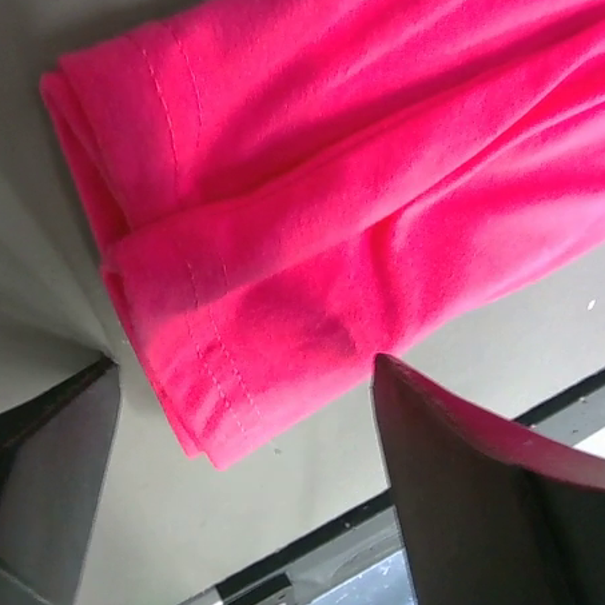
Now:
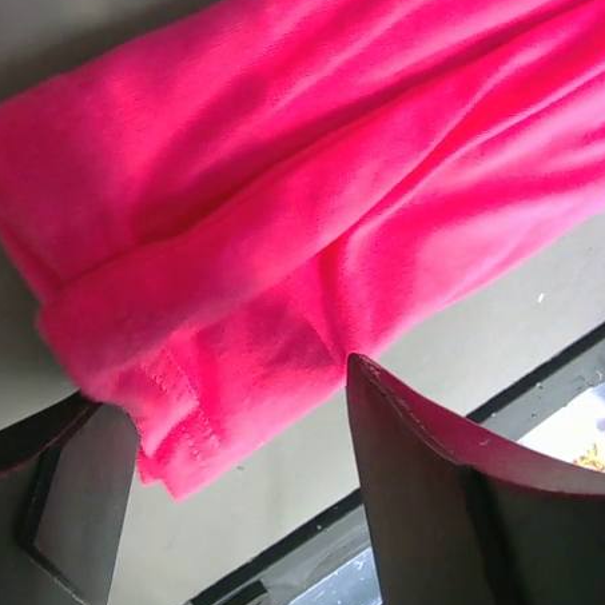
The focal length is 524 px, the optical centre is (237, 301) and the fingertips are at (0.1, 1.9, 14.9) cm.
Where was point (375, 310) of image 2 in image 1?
[424, 291]
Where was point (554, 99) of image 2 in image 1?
out of view
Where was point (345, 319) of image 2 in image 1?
[392, 297]
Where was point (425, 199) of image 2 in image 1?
[480, 184]
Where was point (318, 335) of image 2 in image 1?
[365, 311]
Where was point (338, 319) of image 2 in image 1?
[386, 297]
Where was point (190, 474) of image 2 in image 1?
[232, 443]
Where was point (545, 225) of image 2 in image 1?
out of view
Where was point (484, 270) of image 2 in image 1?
[539, 262]
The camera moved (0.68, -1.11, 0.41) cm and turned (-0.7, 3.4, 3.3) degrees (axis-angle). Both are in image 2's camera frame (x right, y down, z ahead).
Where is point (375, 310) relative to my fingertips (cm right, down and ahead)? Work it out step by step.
Match in image 1: (424, 291)
Lens distortion: small
Corrected for the turn = (424, 291) rotated by (0.7, -3.4, -3.3) degrees = (389, 275)
Shift in y = 275 - 310 = -35 px
Pixels from centre = 275 - 301 = -26 px
Depth = (focal length · move down - pixels from centre · move ahead) / shift = (524 · (-1.11) - (-26) · 0.41) / (-35) = (-581.64 - (-10.66)) / (-35) = -570.98 / (-35) = 16.3 cm
Right of the camera = (x - centre x) · depth / focal length = (375 - 237) · 16.3 / 524 = 4.3 cm
Down from the camera = (y - centre y) · depth / focal length = (310 - 301) · 16.3 / 524 = 0.3 cm
Offset = (right, down, depth) - fingertips = (4.3, 0.3, 16.3) - (0.1, 1.9, 14.9) = (4.2, -1.6, 1.4) cm
Would the fingertips close on that exact spot? no
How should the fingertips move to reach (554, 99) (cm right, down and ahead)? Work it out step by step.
Match in image 1: out of view, so can't triangulate
Depth by eye ≈ 14.8 cm
Right of the camera ≈ 9.1 cm
Down from the camera ≈ -5.8 cm
Offset = (right, down, depth) - fingertips = (9.1, -5.8, 14.8) - (0.1, 1.9, 14.9) = (9.0, -7.7, -0.1) cm
Would the fingertips close on that exact spot? no
